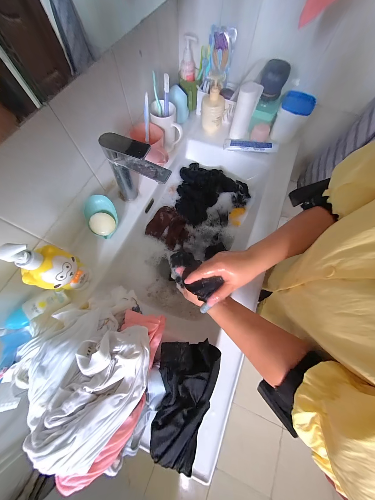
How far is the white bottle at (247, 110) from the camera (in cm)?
55.1
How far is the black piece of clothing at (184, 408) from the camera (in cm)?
30.1
